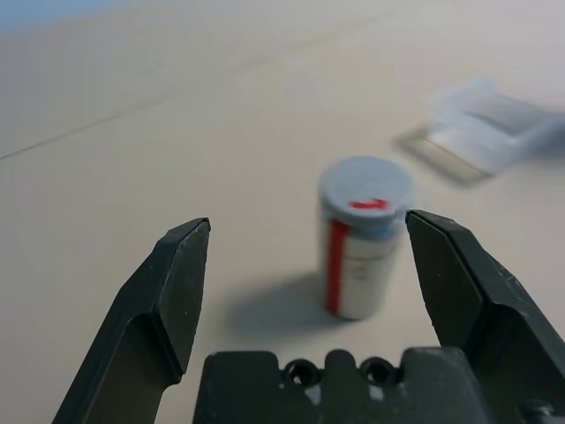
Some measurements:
the grey cap depth estimate (centimetres) ... 17.9
the grey cap measured width (centimetres) ... 4.8
